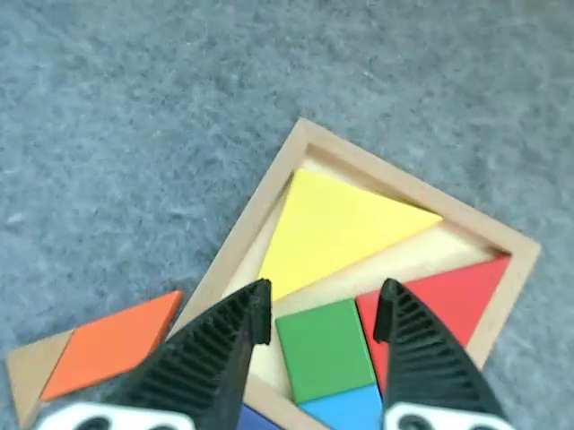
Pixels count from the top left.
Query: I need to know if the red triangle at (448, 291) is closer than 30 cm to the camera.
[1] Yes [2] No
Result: 1
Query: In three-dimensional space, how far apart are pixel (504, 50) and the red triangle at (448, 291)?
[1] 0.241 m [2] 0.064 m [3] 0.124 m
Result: 3
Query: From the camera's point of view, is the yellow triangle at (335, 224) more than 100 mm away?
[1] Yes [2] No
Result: 1
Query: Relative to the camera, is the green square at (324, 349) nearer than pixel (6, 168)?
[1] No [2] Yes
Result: 2
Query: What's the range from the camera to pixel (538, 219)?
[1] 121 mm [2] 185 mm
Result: 2
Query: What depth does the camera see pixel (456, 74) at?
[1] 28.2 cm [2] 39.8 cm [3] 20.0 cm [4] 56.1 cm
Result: 3
